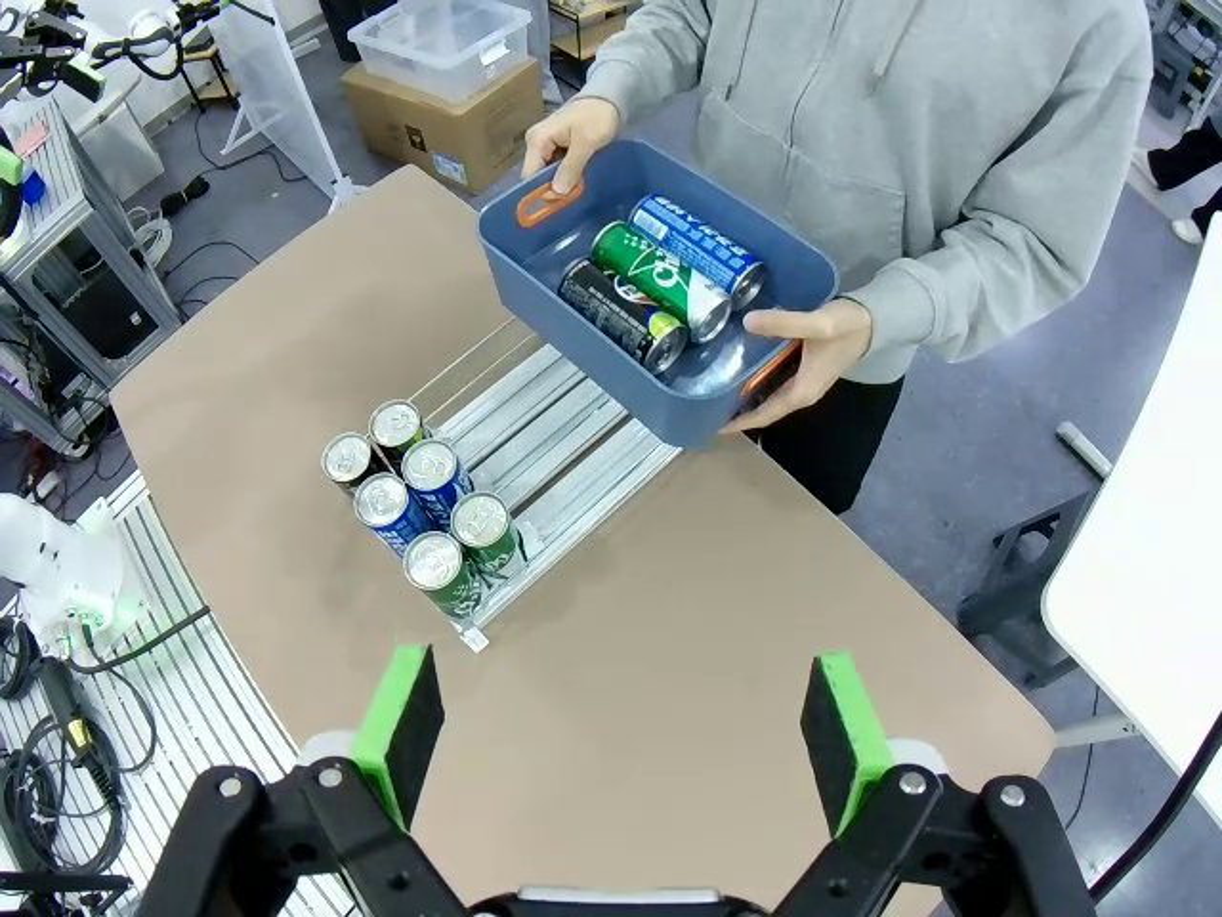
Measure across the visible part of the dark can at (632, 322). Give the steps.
Actual span ~ 12.0 cm
Endpoints: (566, 272), (679, 357)
Span in pixels = sqrt((679 - 566)**2 + (357 - 272)**2) = 141 px
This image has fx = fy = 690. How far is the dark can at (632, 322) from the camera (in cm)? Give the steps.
Depth = focal length * actual span / span in pixels = 690 * 12.0 / 141 = 58.7 cm
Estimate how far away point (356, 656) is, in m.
0.68
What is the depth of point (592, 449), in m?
0.76
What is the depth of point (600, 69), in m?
0.62
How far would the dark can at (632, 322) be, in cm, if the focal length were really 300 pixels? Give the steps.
Depth = focal length * actual span / span in pixels = 300 * 12.0 / 141 = 25.5 cm
